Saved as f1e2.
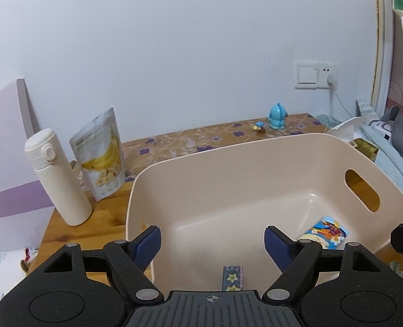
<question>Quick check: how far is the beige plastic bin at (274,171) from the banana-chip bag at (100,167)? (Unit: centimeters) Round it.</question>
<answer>32 cm</answer>
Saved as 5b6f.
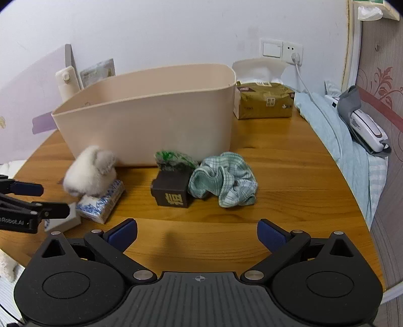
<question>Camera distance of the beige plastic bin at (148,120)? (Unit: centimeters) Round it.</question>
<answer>22 cm</answer>
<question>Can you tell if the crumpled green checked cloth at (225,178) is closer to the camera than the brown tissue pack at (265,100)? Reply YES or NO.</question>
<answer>YES</answer>
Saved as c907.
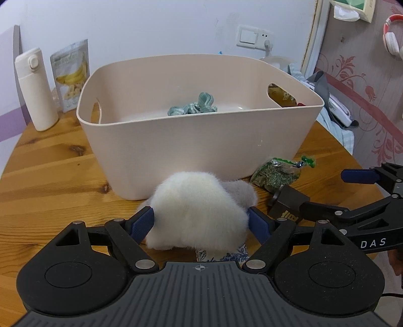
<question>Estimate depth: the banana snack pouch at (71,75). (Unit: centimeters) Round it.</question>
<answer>32 cm</answer>
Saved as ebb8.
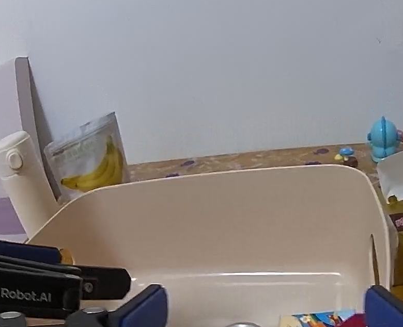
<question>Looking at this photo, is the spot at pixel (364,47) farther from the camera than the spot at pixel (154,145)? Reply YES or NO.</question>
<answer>NO</answer>
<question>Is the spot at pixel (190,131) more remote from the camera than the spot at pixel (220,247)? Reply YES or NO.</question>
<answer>YES</answer>
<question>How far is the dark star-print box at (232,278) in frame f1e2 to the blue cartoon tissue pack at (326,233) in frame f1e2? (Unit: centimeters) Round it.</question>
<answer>15 cm</answer>
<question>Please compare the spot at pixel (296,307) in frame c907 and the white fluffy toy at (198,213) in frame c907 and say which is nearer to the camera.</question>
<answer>The spot at pixel (296,307) in frame c907</answer>
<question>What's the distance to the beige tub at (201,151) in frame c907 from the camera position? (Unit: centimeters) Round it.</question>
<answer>18 cm</answer>
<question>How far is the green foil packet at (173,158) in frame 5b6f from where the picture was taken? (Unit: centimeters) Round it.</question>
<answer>22 cm</answer>
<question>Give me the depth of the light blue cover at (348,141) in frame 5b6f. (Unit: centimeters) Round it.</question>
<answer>38 cm</answer>
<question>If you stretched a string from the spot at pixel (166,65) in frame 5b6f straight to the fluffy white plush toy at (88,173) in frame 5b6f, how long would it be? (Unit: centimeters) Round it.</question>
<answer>62 cm</answer>
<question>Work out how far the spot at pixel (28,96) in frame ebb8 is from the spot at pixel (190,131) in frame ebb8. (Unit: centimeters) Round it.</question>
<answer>38 cm</answer>
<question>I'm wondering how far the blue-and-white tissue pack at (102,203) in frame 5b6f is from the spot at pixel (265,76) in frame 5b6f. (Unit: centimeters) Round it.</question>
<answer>41 cm</answer>
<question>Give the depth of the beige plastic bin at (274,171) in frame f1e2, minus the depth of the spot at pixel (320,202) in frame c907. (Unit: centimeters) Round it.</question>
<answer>9 cm</answer>
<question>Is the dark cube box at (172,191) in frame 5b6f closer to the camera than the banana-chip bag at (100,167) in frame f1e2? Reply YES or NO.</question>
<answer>YES</answer>
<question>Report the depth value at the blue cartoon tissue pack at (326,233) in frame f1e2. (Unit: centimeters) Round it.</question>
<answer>26 cm</answer>
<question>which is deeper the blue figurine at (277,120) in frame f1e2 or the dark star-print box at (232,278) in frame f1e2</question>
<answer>The blue figurine</answer>
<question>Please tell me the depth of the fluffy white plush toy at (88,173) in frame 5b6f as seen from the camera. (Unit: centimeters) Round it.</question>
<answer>19 cm</answer>
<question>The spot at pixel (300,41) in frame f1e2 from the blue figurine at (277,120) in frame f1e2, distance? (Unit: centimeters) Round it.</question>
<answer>27 cm</answer>
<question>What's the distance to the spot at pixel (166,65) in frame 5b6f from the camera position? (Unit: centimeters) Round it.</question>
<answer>63 cm</answer>
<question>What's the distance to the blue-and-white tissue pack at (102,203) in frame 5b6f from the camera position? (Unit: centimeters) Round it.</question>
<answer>21 cm</answer>
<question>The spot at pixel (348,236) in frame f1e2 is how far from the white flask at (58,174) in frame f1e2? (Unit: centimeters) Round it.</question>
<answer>46 cm</answer>
